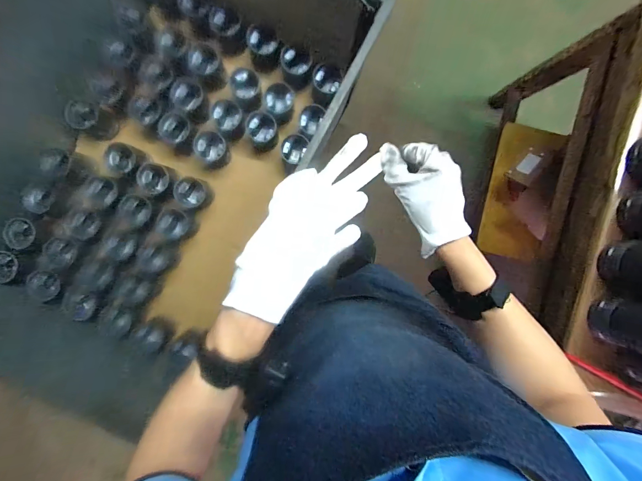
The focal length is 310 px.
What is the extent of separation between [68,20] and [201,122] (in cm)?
40.9

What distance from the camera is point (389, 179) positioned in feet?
1.19

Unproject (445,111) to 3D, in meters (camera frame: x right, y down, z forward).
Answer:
(0.782, -0.809, 1.956)

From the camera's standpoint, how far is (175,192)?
0.94 metres

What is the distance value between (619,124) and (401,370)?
0.73 metres

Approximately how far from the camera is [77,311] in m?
0.93

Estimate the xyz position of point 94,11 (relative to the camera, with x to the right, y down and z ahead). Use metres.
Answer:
(-0.633, -0.640, 0.874)

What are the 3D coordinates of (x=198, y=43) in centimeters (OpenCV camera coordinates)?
(-37.0, -59.3, 94.2)

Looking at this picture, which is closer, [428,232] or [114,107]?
[428,232]

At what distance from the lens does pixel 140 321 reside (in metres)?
0.99

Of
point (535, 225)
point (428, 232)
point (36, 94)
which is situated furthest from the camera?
point (535, 225)

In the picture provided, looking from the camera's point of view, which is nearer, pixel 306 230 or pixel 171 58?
pixel 306 230

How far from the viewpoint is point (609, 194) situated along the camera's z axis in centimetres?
62.7

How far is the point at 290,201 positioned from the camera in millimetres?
348

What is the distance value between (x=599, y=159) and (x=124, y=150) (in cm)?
124.9

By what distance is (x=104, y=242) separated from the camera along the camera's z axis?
3.178 ft

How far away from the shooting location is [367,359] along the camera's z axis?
0.34m

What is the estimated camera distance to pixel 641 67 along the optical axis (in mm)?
624

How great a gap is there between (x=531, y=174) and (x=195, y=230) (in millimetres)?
1181

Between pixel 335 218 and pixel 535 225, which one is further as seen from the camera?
pixel 535 225

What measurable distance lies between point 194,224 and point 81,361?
52.3 centimetres

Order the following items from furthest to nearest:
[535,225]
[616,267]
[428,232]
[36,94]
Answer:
[535,225]
[36,94]
[616,267]
[428,232]

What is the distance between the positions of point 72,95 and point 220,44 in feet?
1.51
